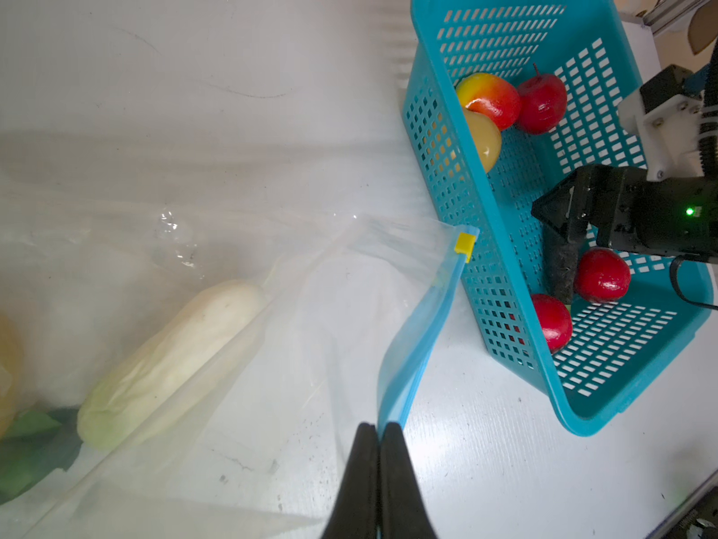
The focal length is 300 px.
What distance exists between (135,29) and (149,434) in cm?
29.5

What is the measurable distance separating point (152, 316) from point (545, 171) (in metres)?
0.452

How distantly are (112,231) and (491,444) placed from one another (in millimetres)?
386

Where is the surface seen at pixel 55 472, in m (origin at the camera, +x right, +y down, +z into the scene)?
(-0.195, 0.122, 0.208)

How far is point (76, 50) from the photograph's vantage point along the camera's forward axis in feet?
0.794

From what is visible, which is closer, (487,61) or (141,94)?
(141,94)

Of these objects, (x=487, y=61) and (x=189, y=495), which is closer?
(x=189, y=495)

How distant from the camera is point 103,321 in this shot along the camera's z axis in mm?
225

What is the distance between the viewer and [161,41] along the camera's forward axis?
261 mm

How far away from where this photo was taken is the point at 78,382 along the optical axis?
0.217 m

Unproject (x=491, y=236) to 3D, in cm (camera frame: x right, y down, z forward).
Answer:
(9.9, -2.3, 21.7)

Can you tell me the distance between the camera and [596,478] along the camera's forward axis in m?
0.349

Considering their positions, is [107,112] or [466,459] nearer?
[107,112]

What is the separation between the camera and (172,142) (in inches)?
9.94

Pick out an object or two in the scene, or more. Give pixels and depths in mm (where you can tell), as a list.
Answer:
- white oblong vegetable [173, 364]: 212 mm
- clear zip-top bag [229, 327]
- yellow slider [465, 243]

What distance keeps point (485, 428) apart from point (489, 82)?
342mm

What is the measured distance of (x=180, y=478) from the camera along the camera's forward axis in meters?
0.227

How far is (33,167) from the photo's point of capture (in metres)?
0.225
